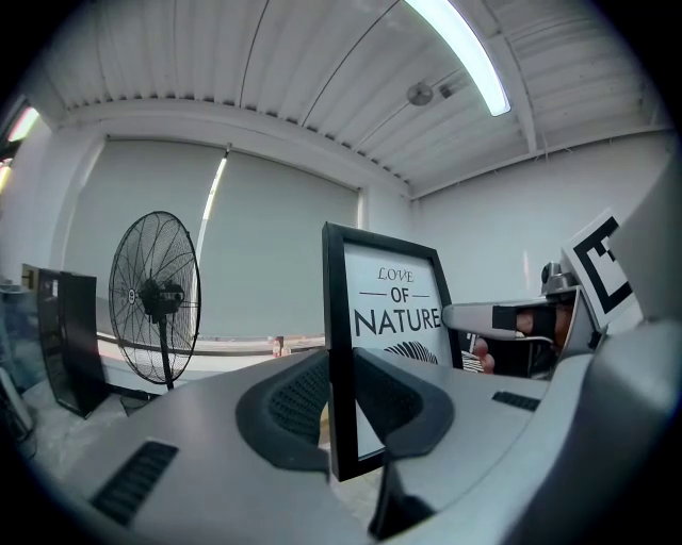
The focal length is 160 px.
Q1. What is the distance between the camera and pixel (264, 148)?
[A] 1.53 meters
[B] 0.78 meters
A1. A

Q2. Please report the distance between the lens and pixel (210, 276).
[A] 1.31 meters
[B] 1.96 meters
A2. A

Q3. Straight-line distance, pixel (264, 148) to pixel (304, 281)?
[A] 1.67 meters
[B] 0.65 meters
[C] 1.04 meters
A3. A

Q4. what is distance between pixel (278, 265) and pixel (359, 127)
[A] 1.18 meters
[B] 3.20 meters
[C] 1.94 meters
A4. C

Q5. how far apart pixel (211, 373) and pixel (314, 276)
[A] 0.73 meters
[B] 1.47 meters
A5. B

